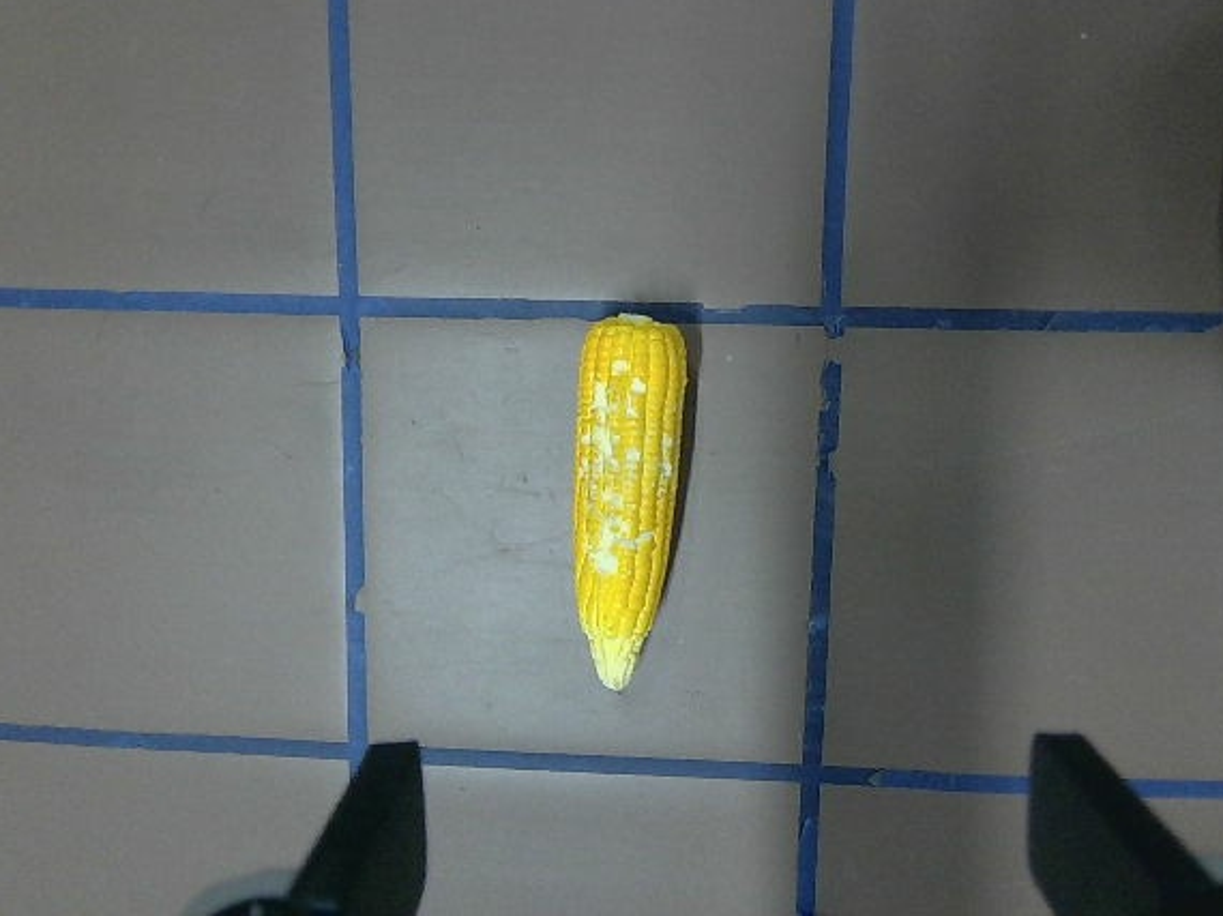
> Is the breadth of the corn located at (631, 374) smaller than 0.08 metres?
Yes
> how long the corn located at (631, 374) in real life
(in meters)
Approximately 0.185 metres
